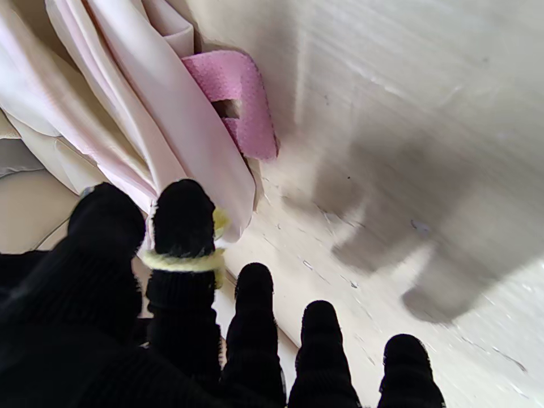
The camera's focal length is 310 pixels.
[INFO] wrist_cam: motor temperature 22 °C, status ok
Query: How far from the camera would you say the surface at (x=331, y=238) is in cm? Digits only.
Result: 17.8
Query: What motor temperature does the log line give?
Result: 22 °C
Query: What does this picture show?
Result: It shows black gripper fingers in front of pale pink folded material and a pink strip on a light, scuffed surface.
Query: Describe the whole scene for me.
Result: A black gripper with finger-like parts reaches in from the bottom of the view, and one of the fingers has a pale yellow band around it. Behind it on the left is some pale pink and cream folded material, with a brighter pink strip next to it. The rest of the view is a pale, scuffed surface with the shadow of fingers falling on it.
